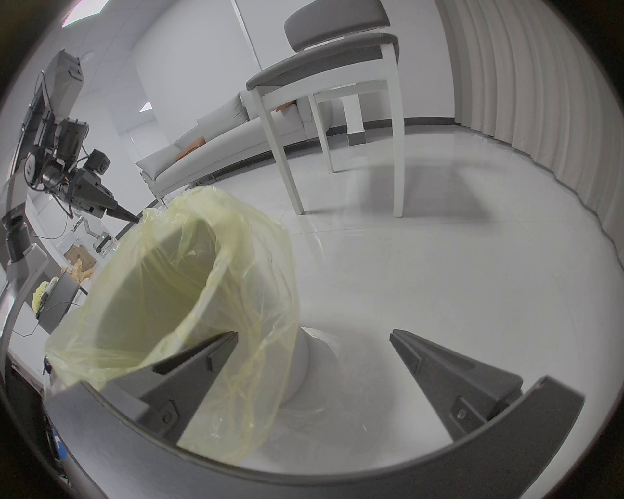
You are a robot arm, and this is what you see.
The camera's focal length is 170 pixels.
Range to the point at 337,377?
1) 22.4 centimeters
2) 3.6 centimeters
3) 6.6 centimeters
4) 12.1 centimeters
1) 22.4 centimeters
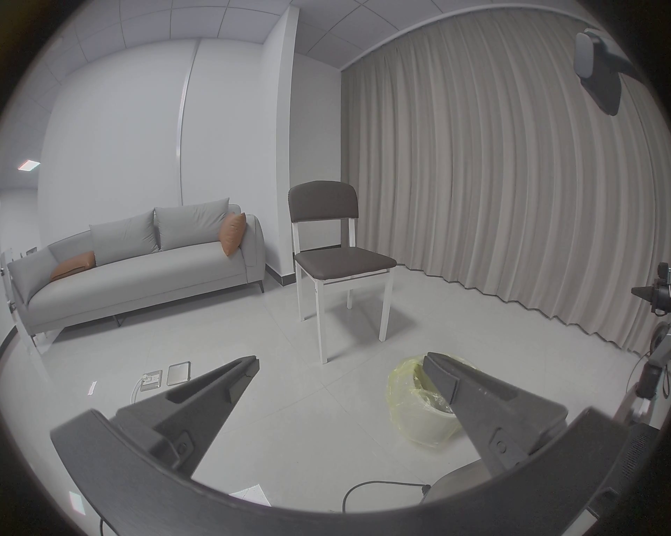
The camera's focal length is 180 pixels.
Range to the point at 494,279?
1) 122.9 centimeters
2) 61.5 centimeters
1) 122.9 centimeters
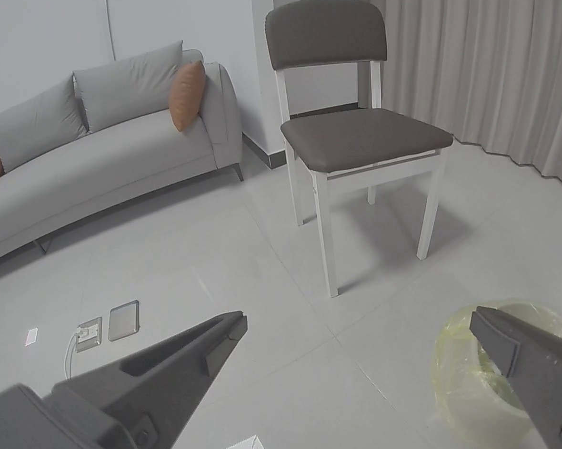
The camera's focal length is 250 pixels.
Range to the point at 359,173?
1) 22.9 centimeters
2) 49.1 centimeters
2) 49.1 centimeters
